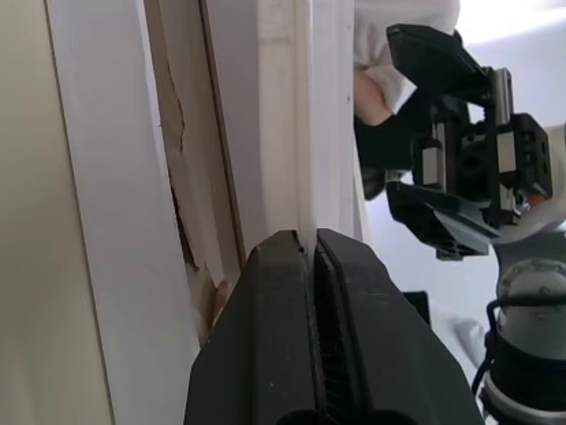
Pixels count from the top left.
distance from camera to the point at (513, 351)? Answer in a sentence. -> The point at (513, 351) lies at roughly 348mm from the camera.
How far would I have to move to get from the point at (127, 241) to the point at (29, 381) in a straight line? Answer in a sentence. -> The 3D distance between the point at (127, 241) and the point at (29, 381) comes to 33mm.
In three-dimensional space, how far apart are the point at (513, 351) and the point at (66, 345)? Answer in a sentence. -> The distance of the point at (513, 351) from the point at (66, 345) is about 312mm.
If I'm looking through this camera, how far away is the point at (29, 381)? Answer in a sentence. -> The range from the camera to the point at (29, 381) is 97mm.
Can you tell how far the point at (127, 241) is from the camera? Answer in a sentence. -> The distance between the lens and the point at (127, 241) is 114mm.
